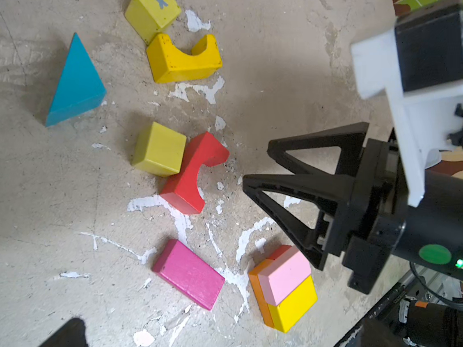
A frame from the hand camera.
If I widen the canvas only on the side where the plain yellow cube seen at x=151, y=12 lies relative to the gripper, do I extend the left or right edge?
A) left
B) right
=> A
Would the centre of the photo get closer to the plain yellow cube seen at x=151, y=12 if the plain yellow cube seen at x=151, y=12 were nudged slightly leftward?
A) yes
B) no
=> B
